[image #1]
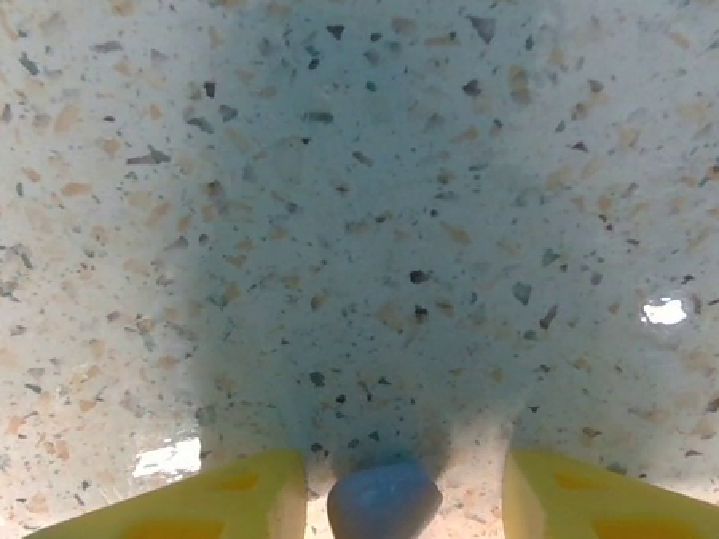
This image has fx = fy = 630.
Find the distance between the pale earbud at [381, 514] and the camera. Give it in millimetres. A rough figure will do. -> 87 mm
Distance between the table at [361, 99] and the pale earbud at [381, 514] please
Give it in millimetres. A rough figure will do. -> 56 mm
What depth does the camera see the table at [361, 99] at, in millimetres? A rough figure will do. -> 76 mm
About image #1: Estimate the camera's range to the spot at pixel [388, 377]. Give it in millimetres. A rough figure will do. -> 89 mm
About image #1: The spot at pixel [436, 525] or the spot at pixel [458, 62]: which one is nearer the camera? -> the spot at pixel [458, 62]
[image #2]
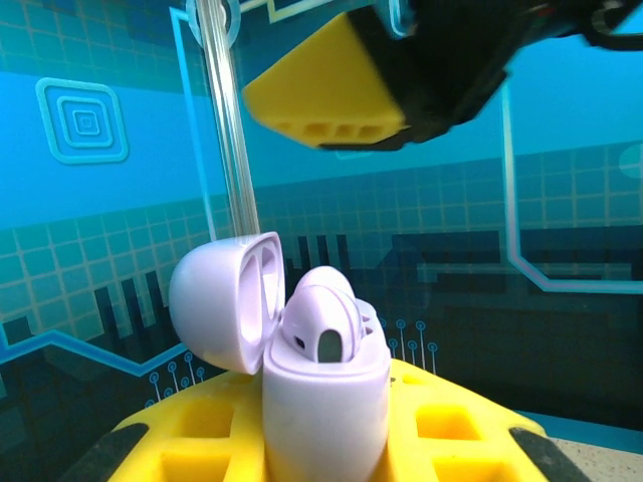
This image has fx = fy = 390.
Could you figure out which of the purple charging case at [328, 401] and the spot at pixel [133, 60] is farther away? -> the spot at pixel [133, 60]
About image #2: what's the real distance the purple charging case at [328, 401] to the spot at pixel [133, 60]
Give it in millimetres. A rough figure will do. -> 728 mm
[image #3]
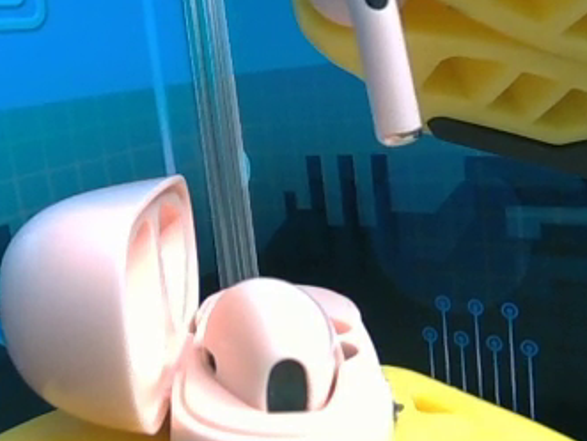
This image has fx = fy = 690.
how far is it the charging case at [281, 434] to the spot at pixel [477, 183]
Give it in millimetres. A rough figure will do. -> 701 mm
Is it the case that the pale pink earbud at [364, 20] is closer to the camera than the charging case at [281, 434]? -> no
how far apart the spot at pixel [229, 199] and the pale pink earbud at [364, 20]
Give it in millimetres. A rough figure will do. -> 802 mm
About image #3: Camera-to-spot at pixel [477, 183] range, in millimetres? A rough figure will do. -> 727 mm
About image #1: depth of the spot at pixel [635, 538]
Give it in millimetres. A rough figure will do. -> 71 mm
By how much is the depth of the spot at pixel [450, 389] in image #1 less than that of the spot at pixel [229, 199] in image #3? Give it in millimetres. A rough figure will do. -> 795 mm
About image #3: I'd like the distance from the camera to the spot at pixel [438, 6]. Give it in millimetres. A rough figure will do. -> 96 mm
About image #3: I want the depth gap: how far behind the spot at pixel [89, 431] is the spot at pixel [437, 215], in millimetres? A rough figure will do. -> 691 mm
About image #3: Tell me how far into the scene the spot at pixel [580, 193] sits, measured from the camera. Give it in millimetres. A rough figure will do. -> 673 mm
